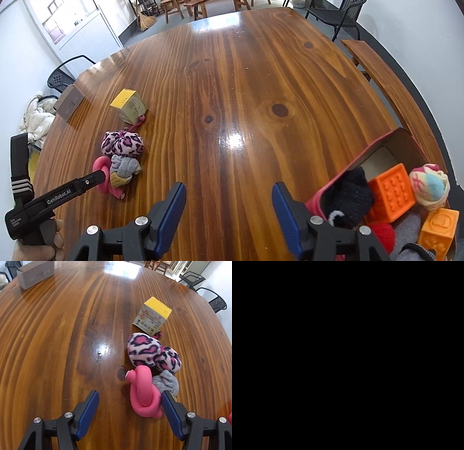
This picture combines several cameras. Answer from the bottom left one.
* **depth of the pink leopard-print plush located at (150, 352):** 14.1 centimetres
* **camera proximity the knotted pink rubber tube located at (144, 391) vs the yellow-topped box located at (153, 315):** The knotted pink rubber tube
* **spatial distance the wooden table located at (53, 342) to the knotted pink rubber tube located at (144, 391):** 15.1 centimetres
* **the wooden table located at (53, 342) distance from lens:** 16.3 centimetres
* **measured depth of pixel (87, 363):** 15.8 centimetres
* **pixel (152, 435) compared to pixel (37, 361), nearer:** Pixel (152, 435)
